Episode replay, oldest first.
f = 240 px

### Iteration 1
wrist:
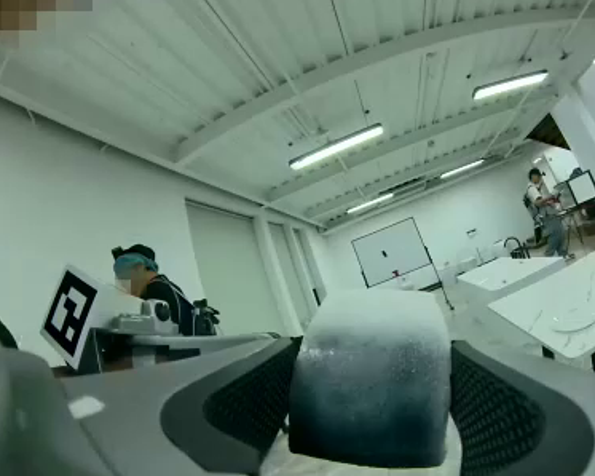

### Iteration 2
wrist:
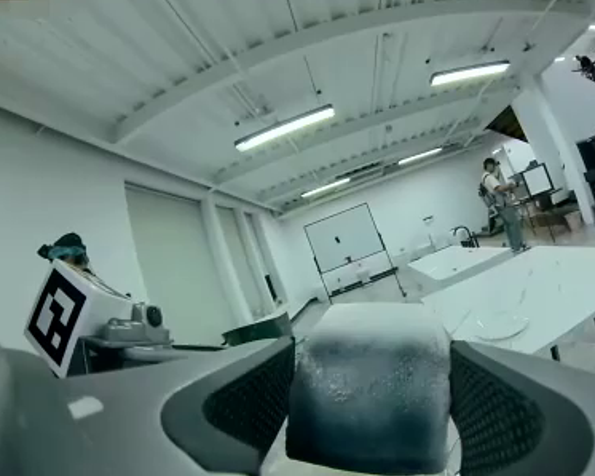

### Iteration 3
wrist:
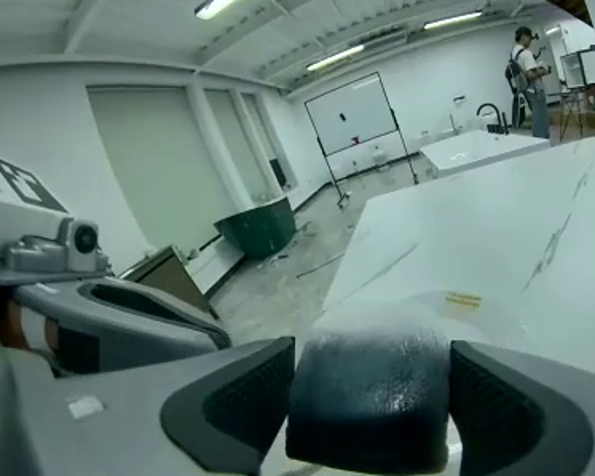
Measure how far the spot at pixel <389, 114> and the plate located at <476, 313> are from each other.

3.69 m.

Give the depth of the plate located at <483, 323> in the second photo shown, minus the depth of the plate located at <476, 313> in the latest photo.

0.37 m.

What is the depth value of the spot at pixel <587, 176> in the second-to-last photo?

1.67 m.

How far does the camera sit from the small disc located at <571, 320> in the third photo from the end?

0.39 m.

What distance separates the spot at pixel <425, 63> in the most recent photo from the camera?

3.81 m.

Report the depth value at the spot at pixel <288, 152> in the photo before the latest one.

3.75 m.

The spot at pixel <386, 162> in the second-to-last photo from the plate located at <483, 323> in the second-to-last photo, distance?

4.52 m.

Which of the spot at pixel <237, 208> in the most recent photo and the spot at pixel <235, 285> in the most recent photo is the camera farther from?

The spot at pixel <237, 208> in the most recent photo.

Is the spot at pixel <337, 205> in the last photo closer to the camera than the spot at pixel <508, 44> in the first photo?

No.

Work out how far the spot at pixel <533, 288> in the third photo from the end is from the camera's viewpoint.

0.76 m.

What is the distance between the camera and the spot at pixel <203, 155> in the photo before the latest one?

3.37 m.

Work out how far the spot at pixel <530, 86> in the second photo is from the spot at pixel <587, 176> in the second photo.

1.88 m.

